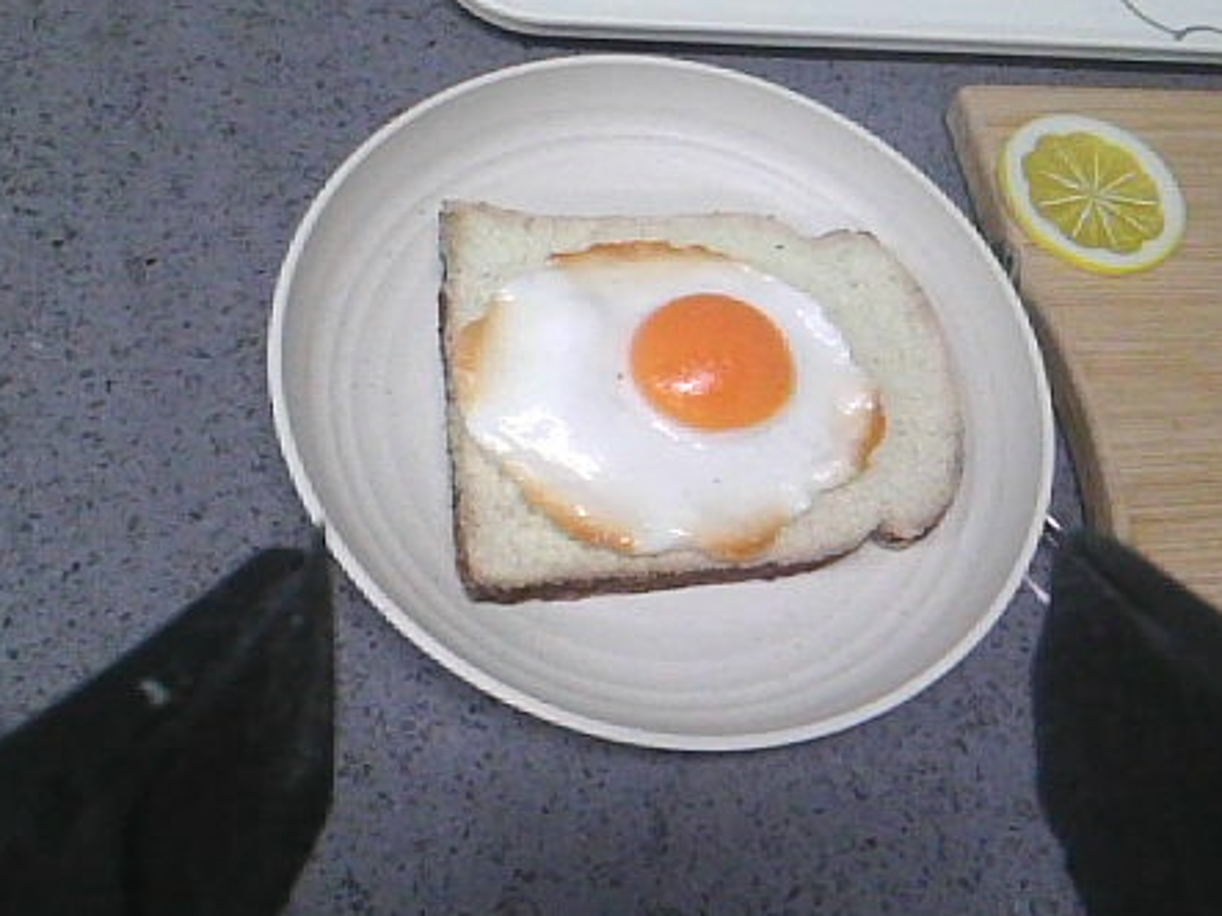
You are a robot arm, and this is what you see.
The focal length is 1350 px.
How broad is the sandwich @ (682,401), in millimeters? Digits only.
135
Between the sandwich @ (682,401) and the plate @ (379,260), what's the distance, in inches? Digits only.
4
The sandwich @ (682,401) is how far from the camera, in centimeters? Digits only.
33
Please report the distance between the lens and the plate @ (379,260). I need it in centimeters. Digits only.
35
